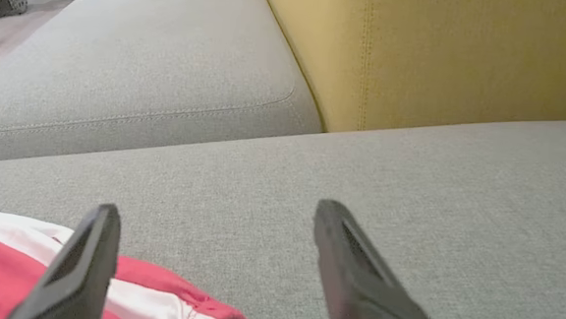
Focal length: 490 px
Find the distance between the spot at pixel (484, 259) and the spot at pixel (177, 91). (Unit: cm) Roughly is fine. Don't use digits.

Forty-six centimetres

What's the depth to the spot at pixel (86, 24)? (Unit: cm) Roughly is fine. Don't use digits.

Ninety-three centimetres

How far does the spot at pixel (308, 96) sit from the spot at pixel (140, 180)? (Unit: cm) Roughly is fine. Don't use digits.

Thirty-seven centimetres

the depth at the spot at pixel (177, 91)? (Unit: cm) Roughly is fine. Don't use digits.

Sixty-five centimetres

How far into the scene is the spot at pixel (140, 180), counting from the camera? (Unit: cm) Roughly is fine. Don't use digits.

Thirty-eight centimetres

